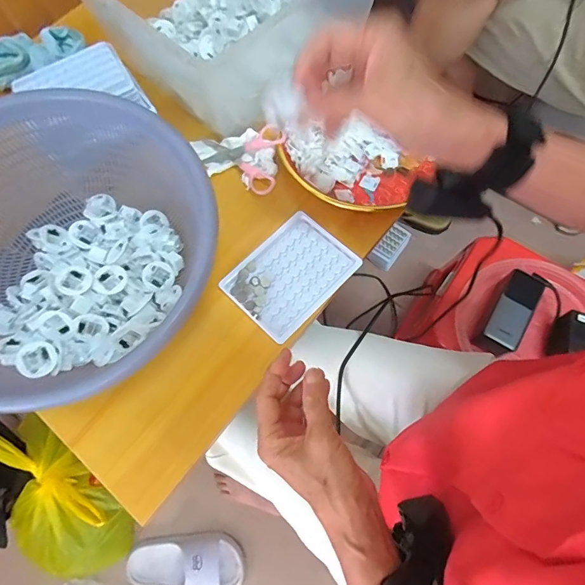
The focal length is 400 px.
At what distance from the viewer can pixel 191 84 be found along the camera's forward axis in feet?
1.573

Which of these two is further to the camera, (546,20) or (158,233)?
(546,20)

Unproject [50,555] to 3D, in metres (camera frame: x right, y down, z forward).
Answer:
(-0.417, 0.453, 0.692)

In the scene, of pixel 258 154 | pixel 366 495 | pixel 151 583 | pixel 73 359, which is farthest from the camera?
pixel 151 583

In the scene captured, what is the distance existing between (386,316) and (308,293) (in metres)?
0.574

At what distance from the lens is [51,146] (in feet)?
1.377

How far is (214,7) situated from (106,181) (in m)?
0.286

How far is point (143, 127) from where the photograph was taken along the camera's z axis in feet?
1.283

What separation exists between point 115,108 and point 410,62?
0.910 ft

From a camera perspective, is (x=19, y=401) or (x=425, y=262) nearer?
(x=19, y=401)

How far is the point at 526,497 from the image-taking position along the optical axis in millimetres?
222

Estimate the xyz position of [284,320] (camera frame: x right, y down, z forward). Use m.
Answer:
(-0.008, 0.029, 0.422)

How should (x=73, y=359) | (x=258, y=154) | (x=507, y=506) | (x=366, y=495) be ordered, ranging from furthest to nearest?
1. (x=258, y=154)
2. (x=73, y=359)
3. (x=366, y=495)
4. (x=507, y=506)

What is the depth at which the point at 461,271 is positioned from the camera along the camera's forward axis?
690mm

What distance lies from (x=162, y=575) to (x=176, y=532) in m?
0.073

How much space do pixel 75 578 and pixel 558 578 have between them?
84.2 cm

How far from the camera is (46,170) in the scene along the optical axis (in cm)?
43.5

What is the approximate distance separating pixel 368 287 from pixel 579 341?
0.451 meters

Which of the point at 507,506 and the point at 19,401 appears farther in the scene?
the point at 19,401

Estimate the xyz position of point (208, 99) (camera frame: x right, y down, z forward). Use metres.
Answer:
(-0.102, -0.234, 0.487)

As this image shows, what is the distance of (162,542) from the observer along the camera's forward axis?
2.522 feet

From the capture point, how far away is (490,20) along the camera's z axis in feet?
2.265

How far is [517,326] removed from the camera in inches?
23.39
